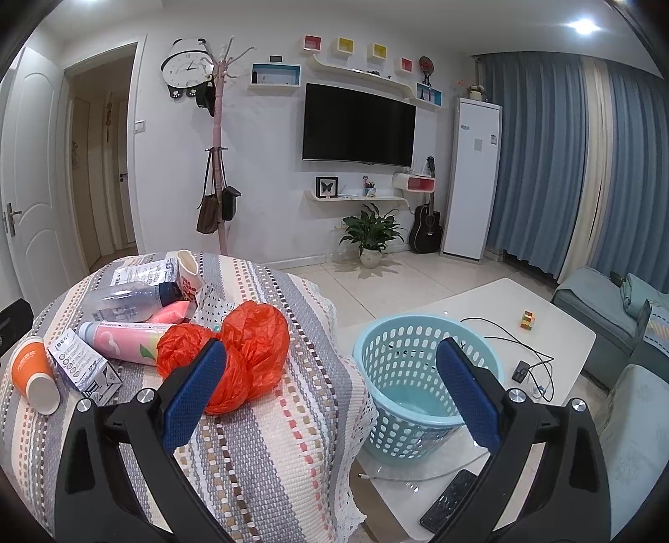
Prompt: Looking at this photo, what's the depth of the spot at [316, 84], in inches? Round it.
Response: 61 in

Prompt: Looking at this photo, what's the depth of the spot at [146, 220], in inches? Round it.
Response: 59 in

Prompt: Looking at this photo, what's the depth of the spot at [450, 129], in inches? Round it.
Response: 91 in

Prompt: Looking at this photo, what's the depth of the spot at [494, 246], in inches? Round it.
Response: 99 in

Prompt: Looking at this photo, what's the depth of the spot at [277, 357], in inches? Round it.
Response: 9 in

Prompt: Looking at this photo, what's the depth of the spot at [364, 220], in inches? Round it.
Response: 82 in

